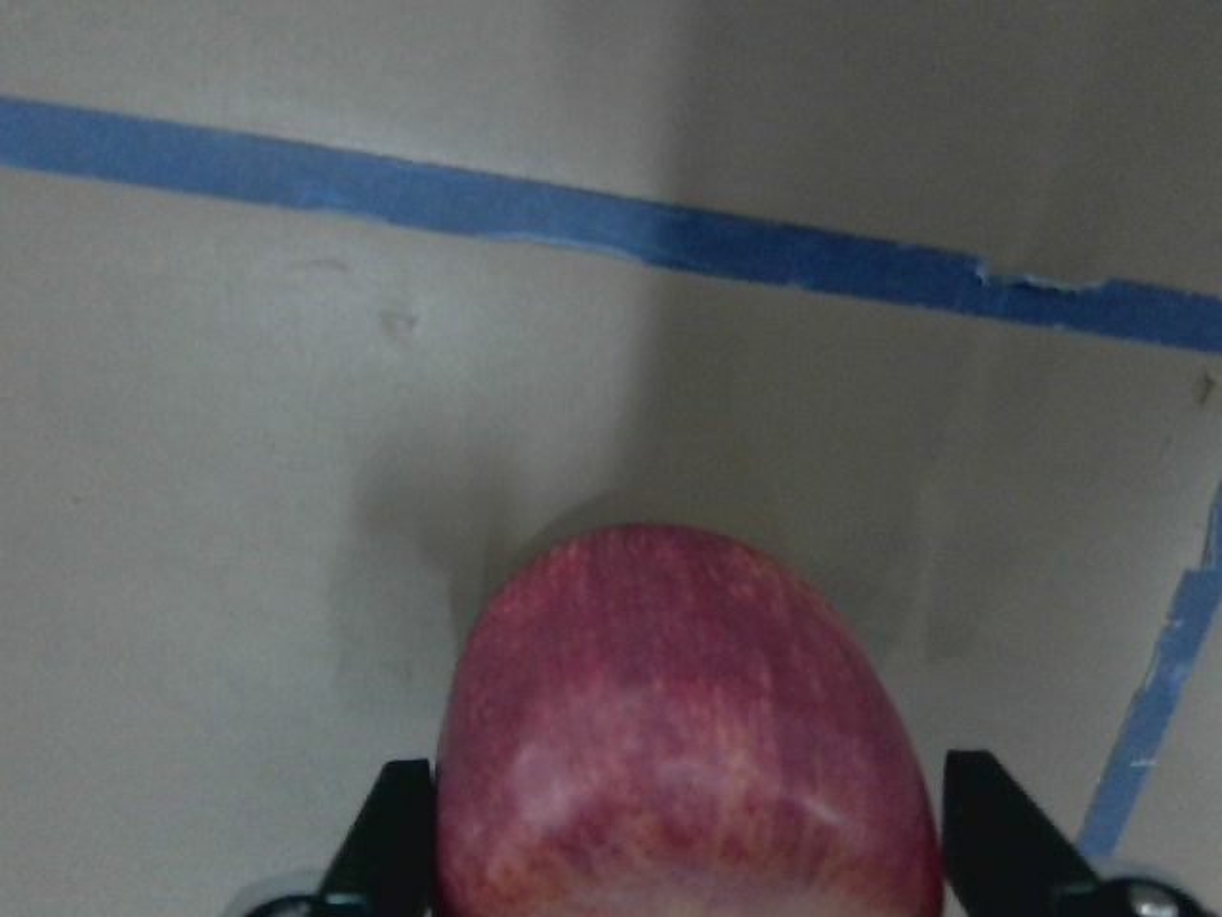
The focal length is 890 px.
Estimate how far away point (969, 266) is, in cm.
14.8
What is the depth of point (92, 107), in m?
0.130
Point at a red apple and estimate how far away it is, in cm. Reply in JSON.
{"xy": [676, 740], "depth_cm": 12.0}
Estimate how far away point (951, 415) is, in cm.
15.7
